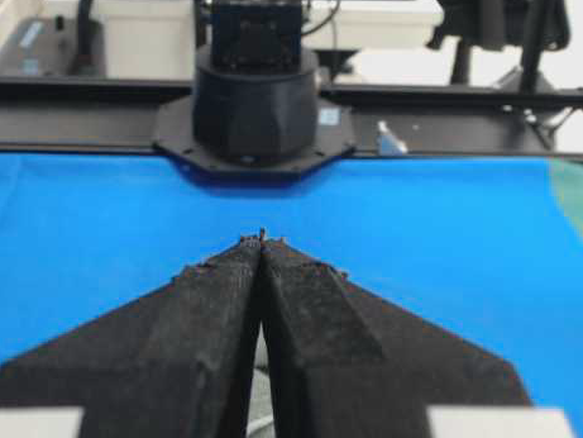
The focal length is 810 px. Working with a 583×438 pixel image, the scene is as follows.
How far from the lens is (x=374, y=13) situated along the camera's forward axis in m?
1.210

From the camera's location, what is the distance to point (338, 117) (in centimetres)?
75.2

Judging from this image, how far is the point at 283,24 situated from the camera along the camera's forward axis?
2.044 ft

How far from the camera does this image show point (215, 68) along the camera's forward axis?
64.4 cm

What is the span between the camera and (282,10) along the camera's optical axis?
61.3 cm

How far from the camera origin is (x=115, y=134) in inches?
28.39

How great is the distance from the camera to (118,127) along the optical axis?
0.735m

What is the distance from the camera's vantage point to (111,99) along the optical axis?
2.566 ft

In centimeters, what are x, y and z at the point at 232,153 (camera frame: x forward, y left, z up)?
(66.8, 4.9, 5.4)

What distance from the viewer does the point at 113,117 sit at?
75.5 centimetres
